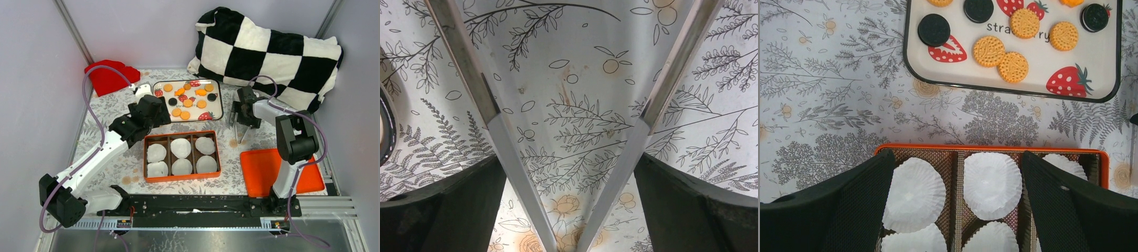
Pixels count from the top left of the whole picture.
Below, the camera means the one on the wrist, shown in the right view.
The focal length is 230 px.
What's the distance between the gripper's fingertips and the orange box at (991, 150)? 0.184 m.
